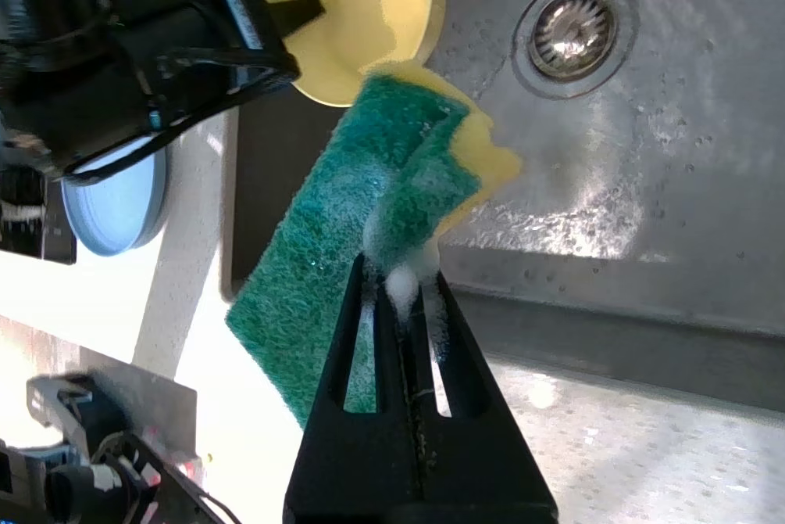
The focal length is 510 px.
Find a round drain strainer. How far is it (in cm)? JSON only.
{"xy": [572, 41], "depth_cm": 46.8}
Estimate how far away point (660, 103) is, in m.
0.430
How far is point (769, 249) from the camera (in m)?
0.396
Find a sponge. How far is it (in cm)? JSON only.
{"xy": [408, 166], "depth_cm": 11.6}
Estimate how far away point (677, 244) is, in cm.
43.3
